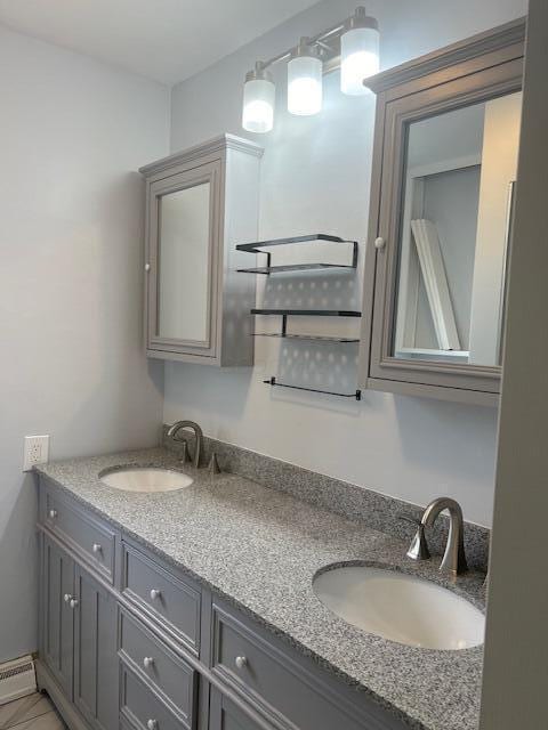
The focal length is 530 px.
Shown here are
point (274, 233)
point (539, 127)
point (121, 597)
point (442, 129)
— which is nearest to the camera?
point (539, 127)

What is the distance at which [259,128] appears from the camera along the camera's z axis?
6.10ft

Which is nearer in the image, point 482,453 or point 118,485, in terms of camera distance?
point 482,453

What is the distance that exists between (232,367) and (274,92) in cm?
100

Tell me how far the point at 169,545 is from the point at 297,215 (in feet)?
3.82

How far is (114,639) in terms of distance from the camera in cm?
168

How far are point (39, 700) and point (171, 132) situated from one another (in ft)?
8.21

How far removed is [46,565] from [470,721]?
1.82m

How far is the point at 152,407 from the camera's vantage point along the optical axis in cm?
254

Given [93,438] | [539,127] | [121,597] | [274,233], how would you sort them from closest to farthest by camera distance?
[539,127]
[121,597]
[274,233]
[93,438]

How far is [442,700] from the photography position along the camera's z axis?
0.86 meters

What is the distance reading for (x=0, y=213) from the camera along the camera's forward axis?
80.1 inches

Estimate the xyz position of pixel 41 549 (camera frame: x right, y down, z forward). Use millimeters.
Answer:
(-950, 754, 2176)

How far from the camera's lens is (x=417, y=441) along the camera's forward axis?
59.8 inches

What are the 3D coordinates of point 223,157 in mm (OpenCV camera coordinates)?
(-183, -746, 1915)

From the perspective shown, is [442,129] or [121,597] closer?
[442,129]

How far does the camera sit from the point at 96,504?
1.72 meters

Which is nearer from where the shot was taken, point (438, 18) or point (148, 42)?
point (438, 18)

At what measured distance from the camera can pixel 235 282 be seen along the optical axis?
6.48ft

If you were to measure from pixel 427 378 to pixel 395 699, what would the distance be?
671 mm

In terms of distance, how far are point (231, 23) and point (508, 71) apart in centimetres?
120

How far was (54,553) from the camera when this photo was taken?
81.4 inches

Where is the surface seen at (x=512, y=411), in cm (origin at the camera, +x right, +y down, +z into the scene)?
(27, 5, 60)
